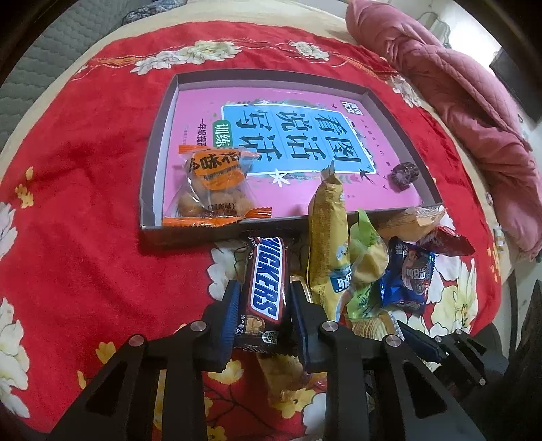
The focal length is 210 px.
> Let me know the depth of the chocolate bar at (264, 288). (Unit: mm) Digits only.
111
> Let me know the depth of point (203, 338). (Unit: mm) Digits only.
71
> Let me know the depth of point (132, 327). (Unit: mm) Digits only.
114
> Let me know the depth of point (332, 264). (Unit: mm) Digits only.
124
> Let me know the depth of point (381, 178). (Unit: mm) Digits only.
211
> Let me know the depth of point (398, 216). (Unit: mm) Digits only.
162
